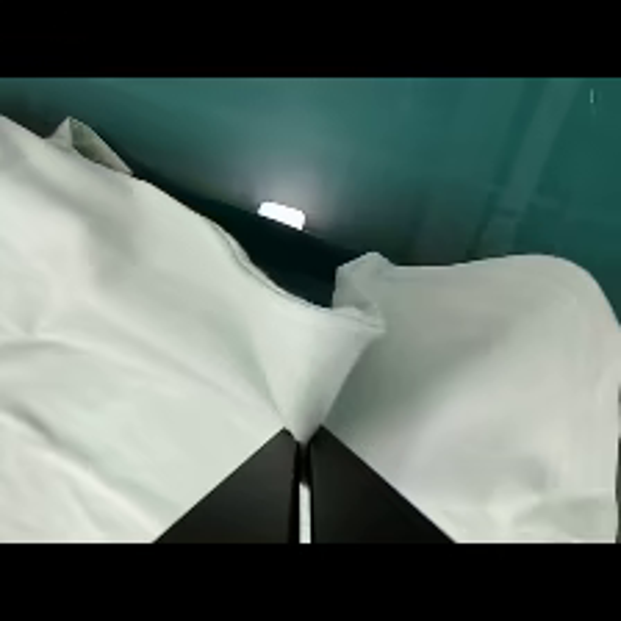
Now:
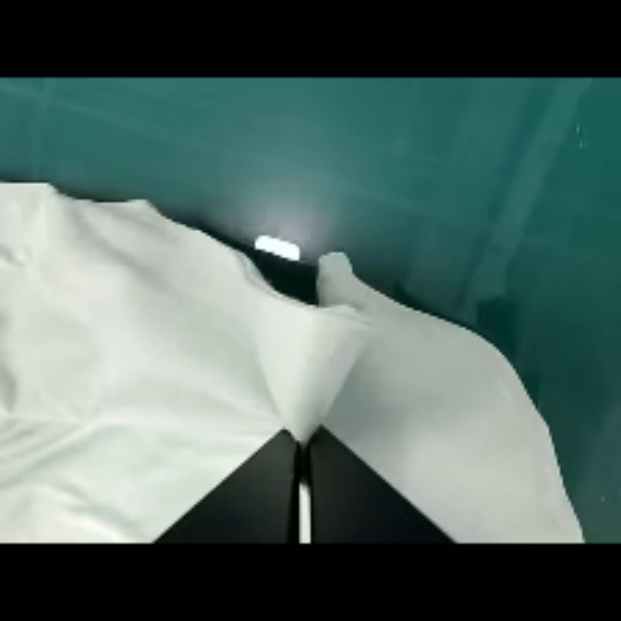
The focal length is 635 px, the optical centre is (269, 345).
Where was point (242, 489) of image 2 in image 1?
on the gripper
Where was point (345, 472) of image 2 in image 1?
on the gripper
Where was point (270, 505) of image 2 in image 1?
on the gripper
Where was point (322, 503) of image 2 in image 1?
on the gripper
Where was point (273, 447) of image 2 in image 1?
on the gripper
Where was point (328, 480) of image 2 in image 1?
on the gripper
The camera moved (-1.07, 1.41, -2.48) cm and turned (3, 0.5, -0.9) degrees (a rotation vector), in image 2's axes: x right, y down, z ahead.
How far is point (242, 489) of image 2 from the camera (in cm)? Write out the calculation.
Same point in image 1: it moves with the camera, so can't triangulate
Depth by eye: about 12.3 cm
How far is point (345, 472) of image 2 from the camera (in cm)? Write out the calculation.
Same point in image 1: it moves with the camera, so can't triangulate
Depth by eye: about 13.2 cm
